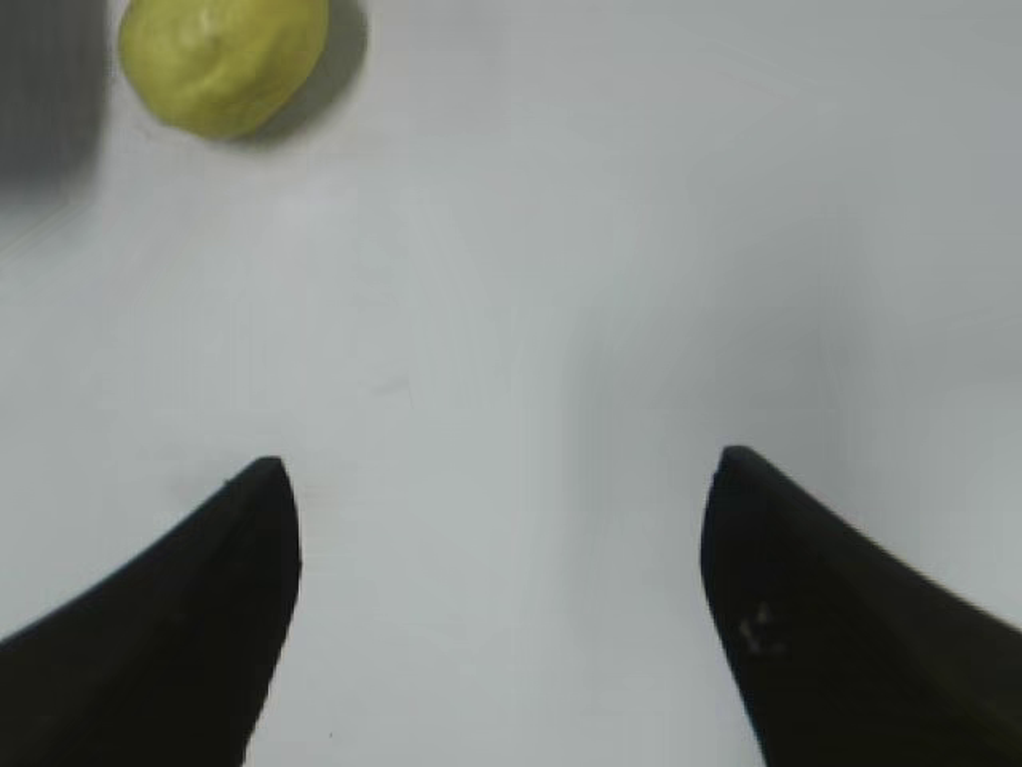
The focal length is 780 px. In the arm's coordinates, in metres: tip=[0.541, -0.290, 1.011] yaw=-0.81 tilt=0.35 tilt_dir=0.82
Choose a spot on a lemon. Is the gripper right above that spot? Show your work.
Lemon: pixel (222, 63)
Going straight down, the gripper lands at: (508, 374)
Gap right in the image ≈ -0.097 m
Gap up in the image ≈ 0.113 m
Image right, in the arm's axes = (cos(yaw), sin(yaw)) = (cos(-0.81), sin(-0.81)) = (0.689, -0.724)
Image up, in the arm's axes = (-sin(yaw), cos(yaw)) = (0.724, 0.689)
Move = gap right × image right + gap up × image up = -0.097 × (0.689, -0.724) + 0.113 × (0.724, 0.689) = (0.015, 0.148) m
Goal = tip + move = (0.541, -0.290) + (0.015, 0.148) = (0.556, -0.142) m
Distance to move = √(0.015² + 0.148²) = 0.149 m
Lined up (within 0.02 m)? 0.149 ≥ 0.02, so no
